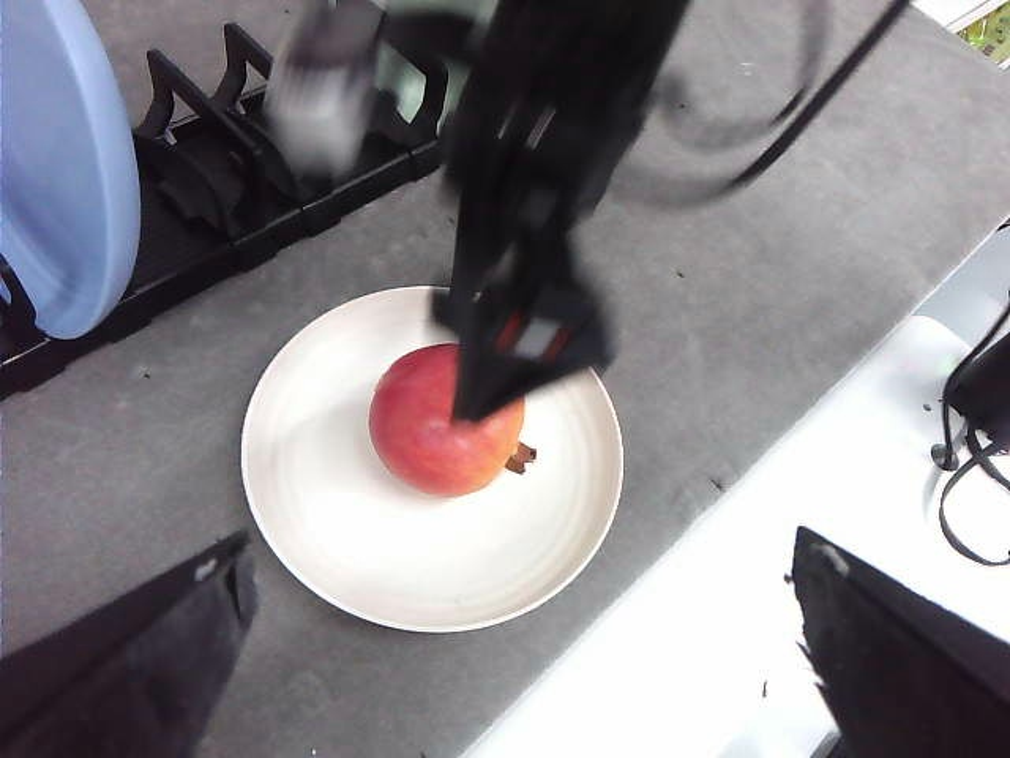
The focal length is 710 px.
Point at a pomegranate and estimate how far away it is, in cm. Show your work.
Location: (444, 457)
Edges: (384, 376), (498, 471)
Size in pixels = √((498 − 384)² + (471 − 376)²) = 148 px
Physical size ≈ 7.4 cm
Distance from the camera = focal length × physical size / size in pixels = 710 × 7.4 / 148 = 35.5 cm
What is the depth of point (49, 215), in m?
0.385
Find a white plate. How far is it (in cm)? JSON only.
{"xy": [398, 556], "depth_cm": 36.9}
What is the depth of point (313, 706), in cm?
32.9
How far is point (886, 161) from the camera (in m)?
0.630
